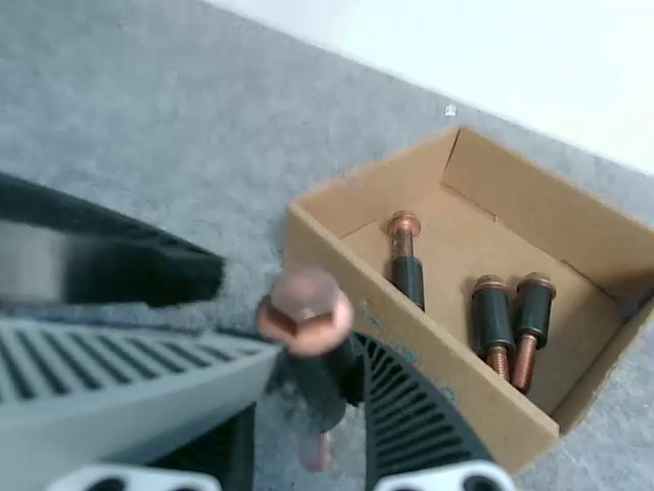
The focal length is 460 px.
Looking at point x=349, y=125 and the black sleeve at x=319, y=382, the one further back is point x=349, y=125.
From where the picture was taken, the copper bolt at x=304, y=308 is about 3.8 inches away.
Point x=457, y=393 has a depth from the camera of 7.4 inches.
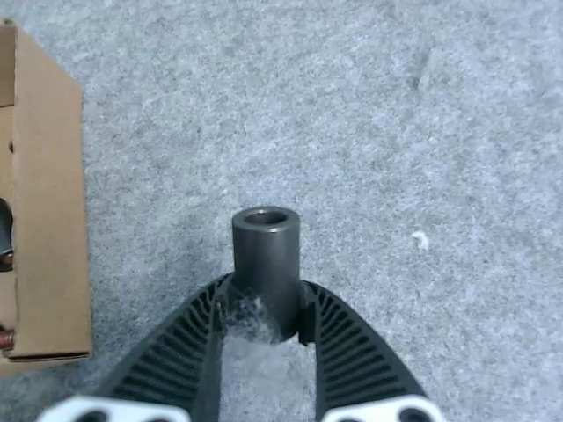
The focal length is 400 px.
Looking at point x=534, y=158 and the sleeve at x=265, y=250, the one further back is point x=534, y=158.
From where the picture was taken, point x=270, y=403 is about 6.5 inches away.
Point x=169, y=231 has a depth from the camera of 7.6 inches.
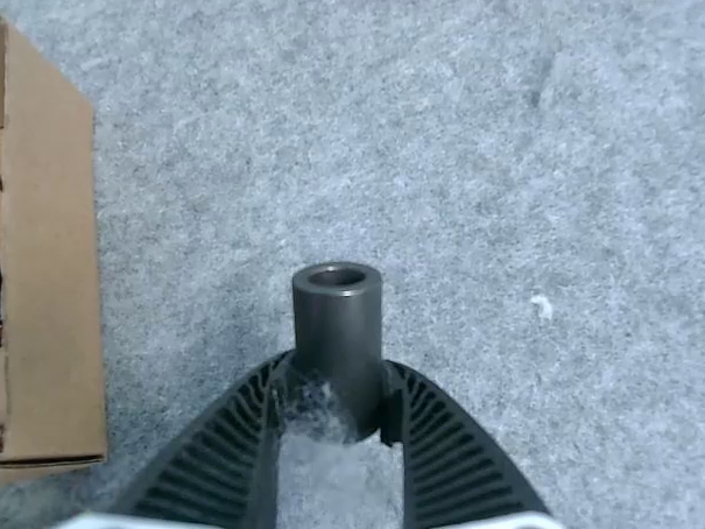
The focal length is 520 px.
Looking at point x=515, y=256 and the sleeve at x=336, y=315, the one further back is point x=515, y=256.
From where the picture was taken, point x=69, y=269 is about 7.3 inches away.
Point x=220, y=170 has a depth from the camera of 8.3 inches.
